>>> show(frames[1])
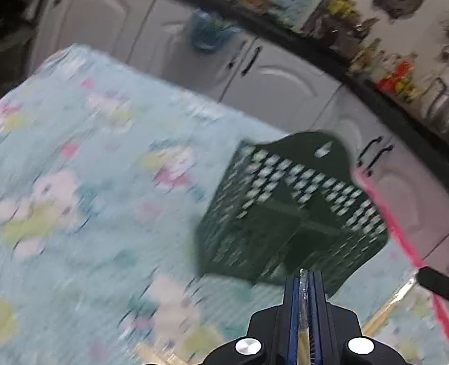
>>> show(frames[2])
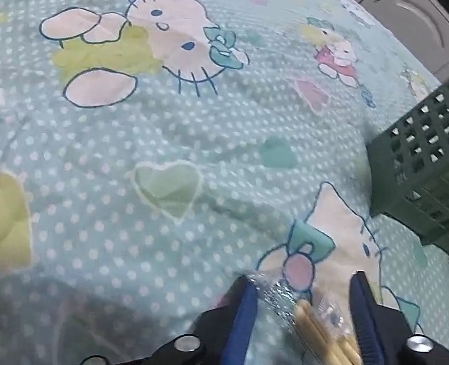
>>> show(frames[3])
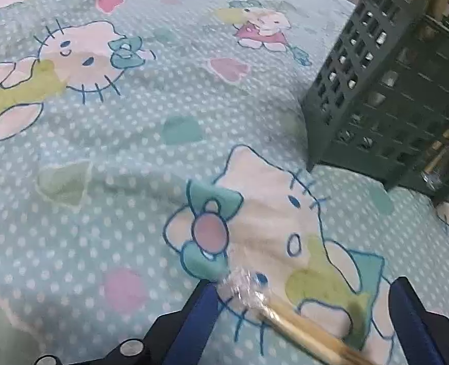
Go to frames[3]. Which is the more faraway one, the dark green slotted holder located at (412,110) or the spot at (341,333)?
I'd go with the dark green slotted holder located at (412,110).
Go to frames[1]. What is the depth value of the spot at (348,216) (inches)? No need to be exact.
14 inches, roughly.
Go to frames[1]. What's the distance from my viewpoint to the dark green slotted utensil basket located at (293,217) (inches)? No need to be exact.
That's 10 inches.
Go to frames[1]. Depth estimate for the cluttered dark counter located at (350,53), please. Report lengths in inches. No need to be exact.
The depth is 59 inches.
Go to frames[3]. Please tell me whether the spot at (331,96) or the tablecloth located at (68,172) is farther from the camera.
The spot at (331,96), by depth.
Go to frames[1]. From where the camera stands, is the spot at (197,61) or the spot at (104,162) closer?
The spot at (104,162) is nearer.
